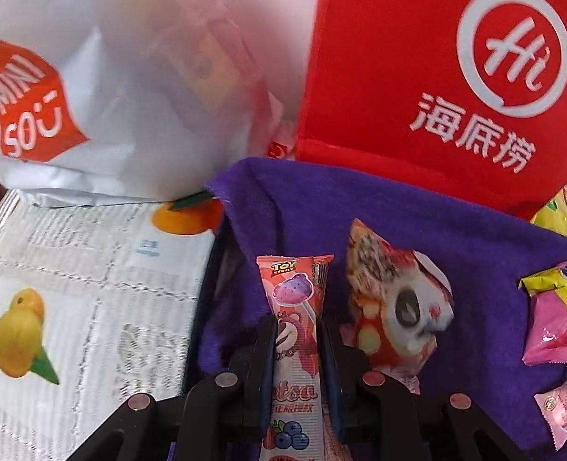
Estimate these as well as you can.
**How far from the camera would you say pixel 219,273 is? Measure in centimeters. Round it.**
14

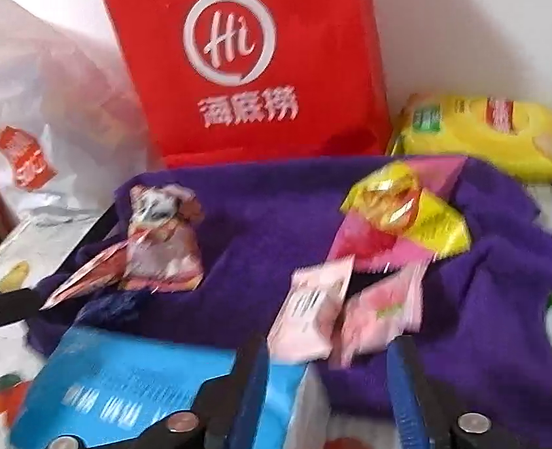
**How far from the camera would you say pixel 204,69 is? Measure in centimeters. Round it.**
33

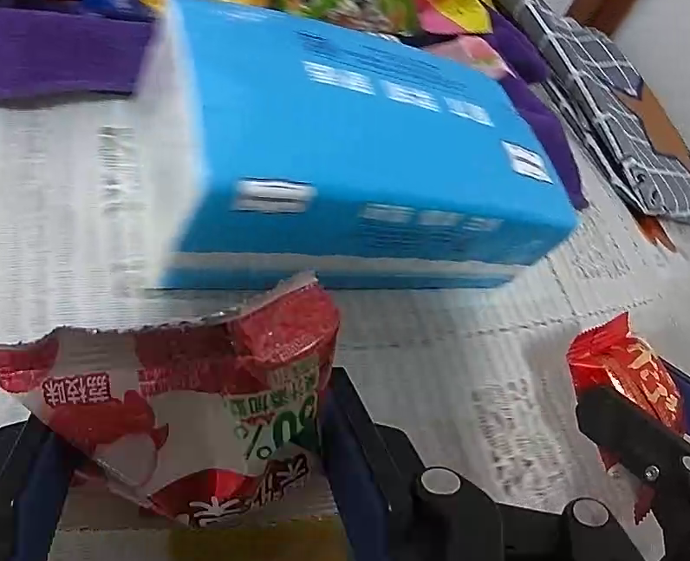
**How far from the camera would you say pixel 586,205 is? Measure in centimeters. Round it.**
33

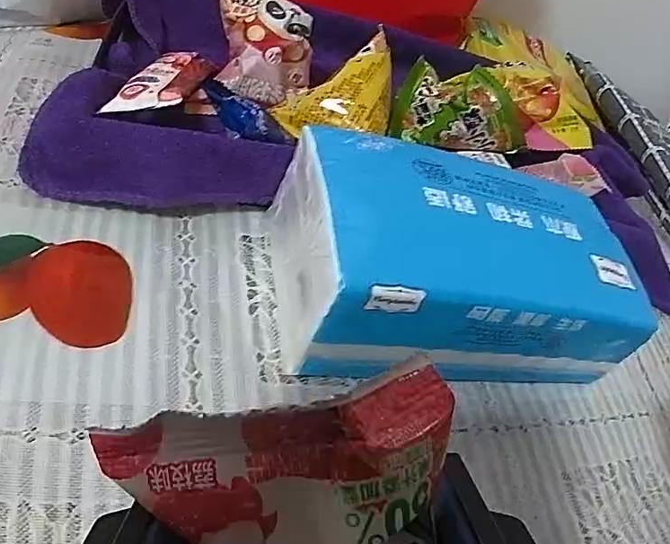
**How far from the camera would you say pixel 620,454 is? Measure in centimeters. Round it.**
23

